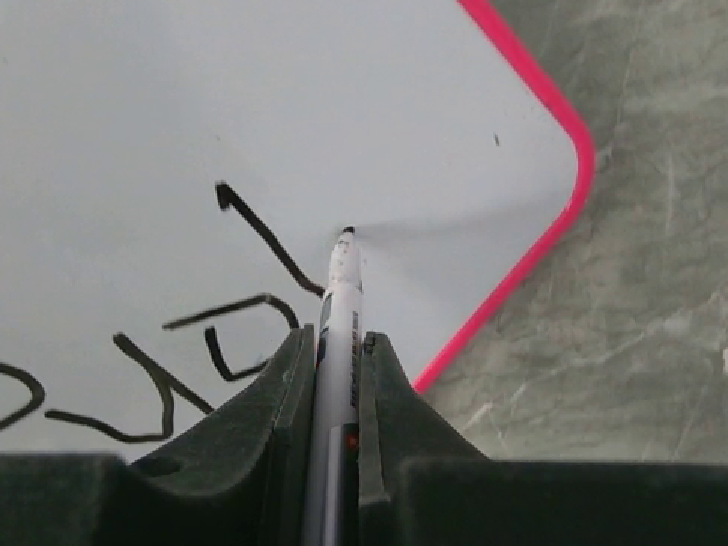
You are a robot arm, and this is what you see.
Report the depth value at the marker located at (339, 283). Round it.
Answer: 6 inches
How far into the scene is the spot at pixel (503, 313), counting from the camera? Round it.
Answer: 10 inches
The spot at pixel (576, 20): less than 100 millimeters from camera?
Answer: No
